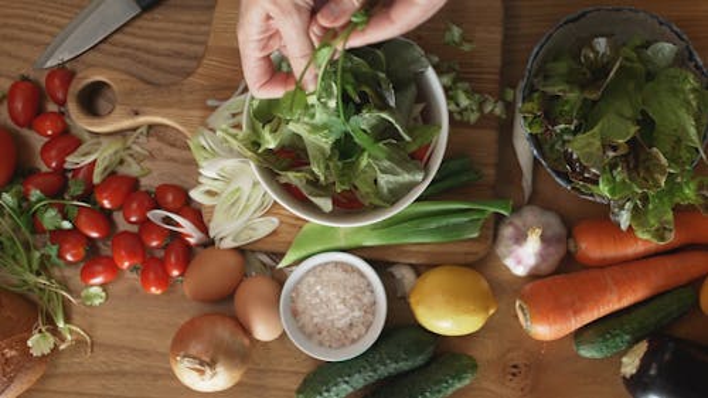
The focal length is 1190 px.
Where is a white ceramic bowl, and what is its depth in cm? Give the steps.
Position in the image: (378, 213)
Edges: (295, 214), (448, 121)
Size in the image = sqrt((448 - 295)**2 + (214 - 121)**2) = 179 px
Real size ~ 15.3 cm
Distance = focal length * real size / size in the image = 1190 * 15.3 / 179 = 101.7 cm
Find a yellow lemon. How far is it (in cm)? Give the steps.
Position in the image: (452, 300)
Edges: (408, 298), (496, 303)
Size in the image = sqrt((496 - 408)**2 + (303 - 298)**2) = 88 px
Real size ~ 7.8 cm
Distance = focal length * real size / size in the image = 1190 * 7.8 / 88 = 105.5 cm
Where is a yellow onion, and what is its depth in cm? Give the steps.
Position in the image: (210, 353)
Edges: (174, 374), (244, 330)
Size in the image = sqrt((244 - 174)**2 + (374 - 330)**2) = 83 px
Real size ~ 7.3 cm
Distance = focal length * real size / size in the image = 1190 * 7.3 / 83 = 104.7 cm
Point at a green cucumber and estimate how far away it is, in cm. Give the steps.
Position in the image: (632, 323)
Edges: (575, 350), (695, 293)
Size in the image = sqrt((695 - 575)**2 + (350 - 293)**2) = 133 px
Real size ~ 11.9 cm
Distance = focal length * real size / size in the image = 1190 * 11.9 / 133 = 106.5 cm
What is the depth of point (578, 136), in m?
0.969
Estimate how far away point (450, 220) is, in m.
1.062
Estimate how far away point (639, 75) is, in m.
0.984
